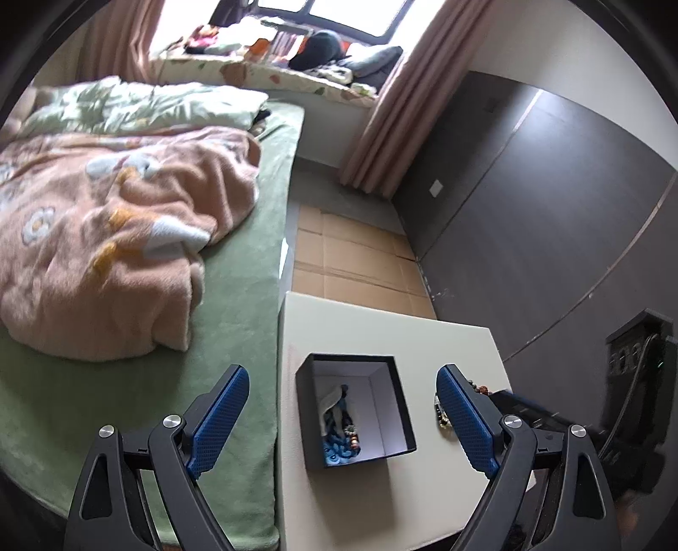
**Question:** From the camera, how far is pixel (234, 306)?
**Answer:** 0.322 meters.

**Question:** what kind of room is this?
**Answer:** looks like a bedroom

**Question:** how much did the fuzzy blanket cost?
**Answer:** Can't tell from a photo.

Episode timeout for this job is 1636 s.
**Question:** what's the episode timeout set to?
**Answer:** 1636 s

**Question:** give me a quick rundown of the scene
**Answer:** A gripper with two blue-padded fingers is over a white tabletop holding an open dark box with blue and beaded items inside, plus more beaded items by the right finger. To the left is a bed with a green sheet and a pink patterned blanket. Behind are flattened cardboard on the floor, dark wall panels, and a cluttered window ledge with pink curtains.

